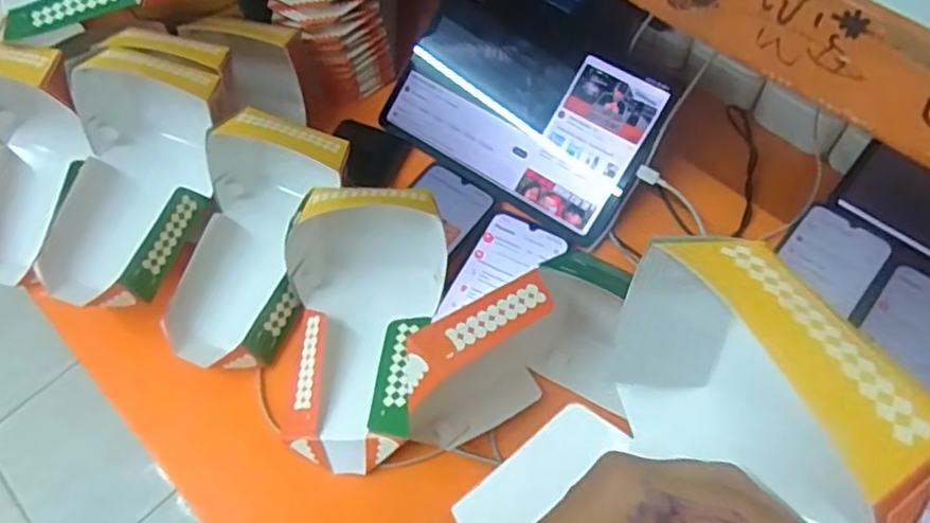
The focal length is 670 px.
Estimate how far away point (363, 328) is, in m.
0.480
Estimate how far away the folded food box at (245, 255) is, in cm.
57.2
